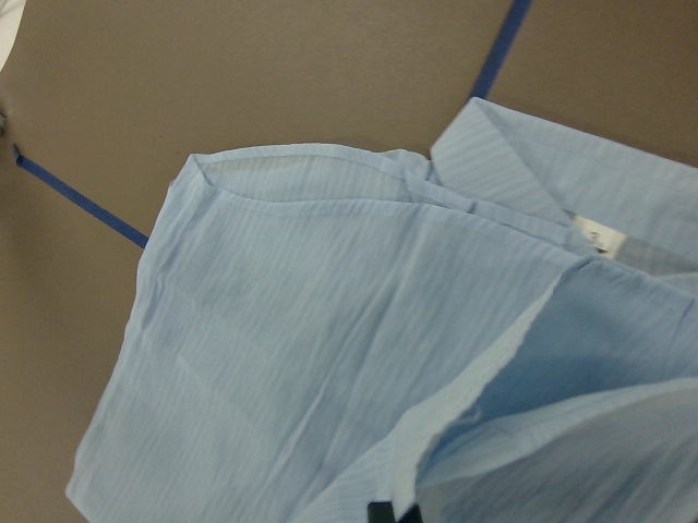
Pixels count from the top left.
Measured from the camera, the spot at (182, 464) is 14.7 in away.
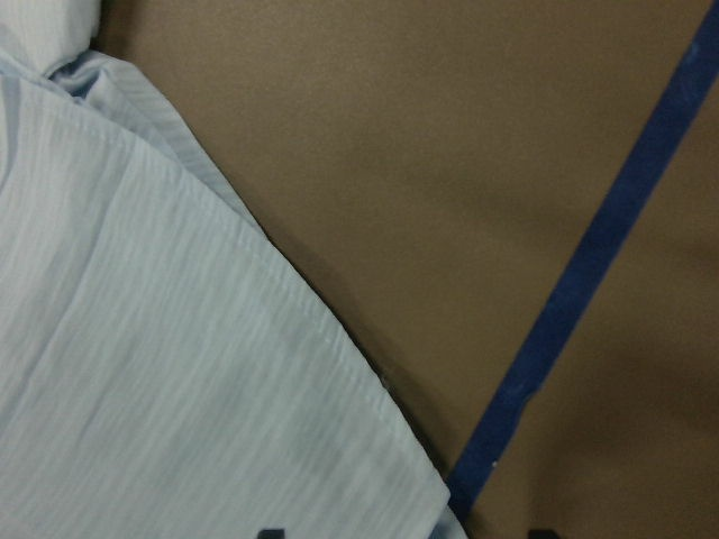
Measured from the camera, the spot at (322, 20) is 6.8 in away.
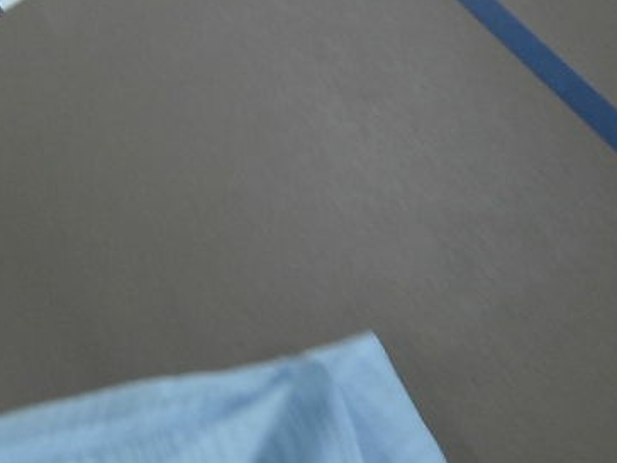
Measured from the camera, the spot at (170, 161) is 11.4 in away.
